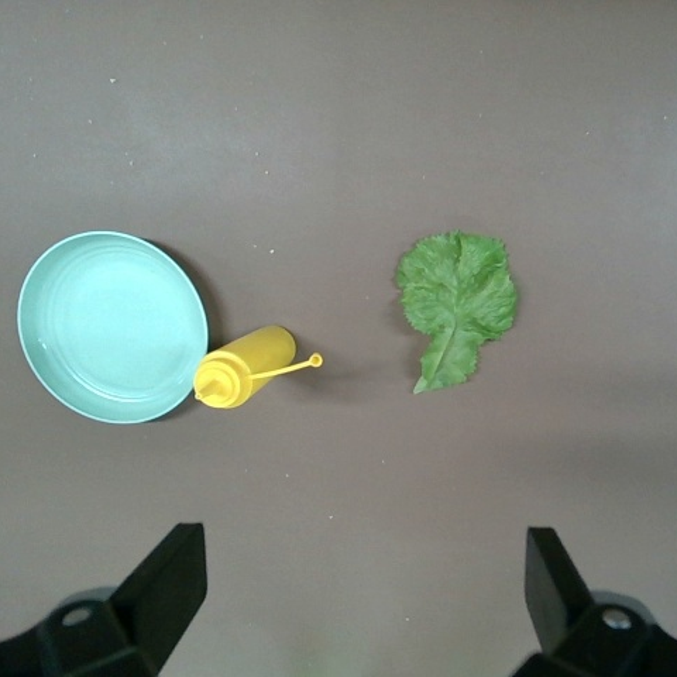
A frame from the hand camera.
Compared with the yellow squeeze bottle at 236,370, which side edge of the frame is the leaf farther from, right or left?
left
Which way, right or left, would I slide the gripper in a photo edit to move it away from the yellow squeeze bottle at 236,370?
right
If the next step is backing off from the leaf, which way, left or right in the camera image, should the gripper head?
left
